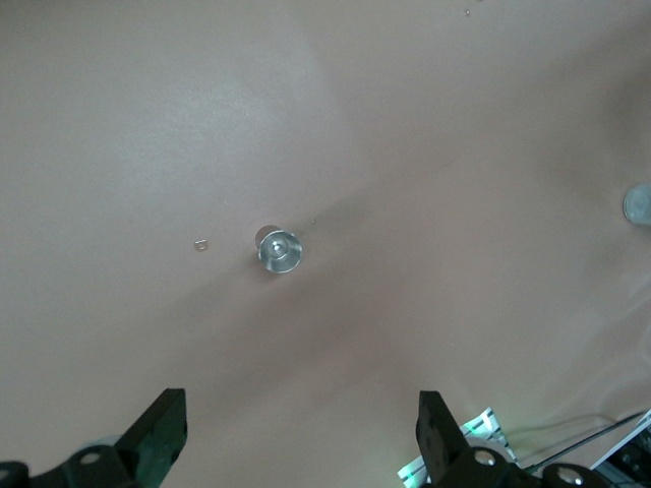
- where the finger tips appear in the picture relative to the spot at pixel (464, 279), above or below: below
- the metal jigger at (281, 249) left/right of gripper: left
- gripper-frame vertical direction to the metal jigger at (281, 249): up
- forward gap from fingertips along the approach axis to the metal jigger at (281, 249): 28.6 cm
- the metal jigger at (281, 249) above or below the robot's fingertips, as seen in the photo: above
